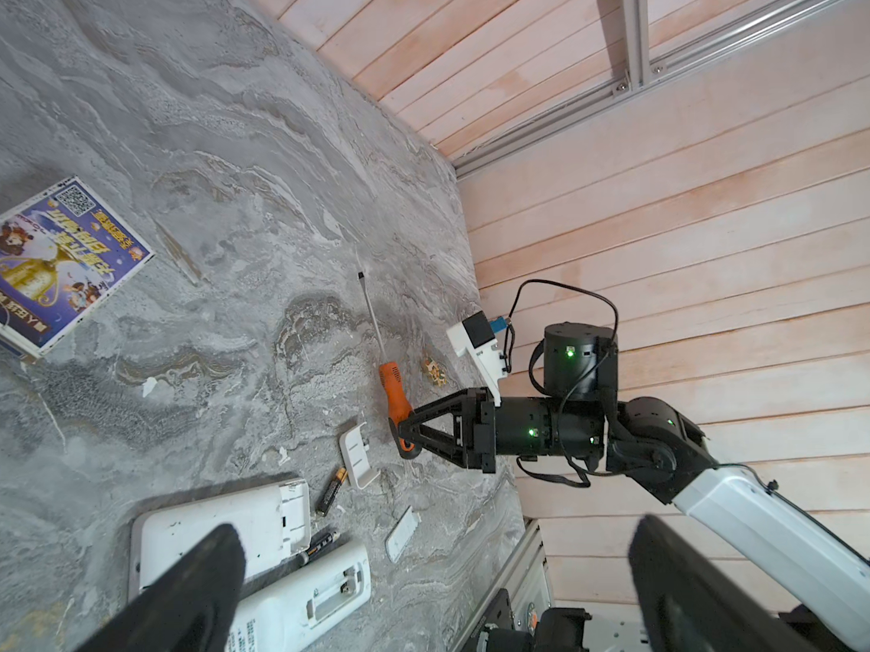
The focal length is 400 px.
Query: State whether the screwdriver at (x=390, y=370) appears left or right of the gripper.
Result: Left
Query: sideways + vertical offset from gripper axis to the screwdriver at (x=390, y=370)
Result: Left: 4.7 centimetres / down: 17.5 centimetres
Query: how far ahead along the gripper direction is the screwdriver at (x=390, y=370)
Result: 32.7 centimetres
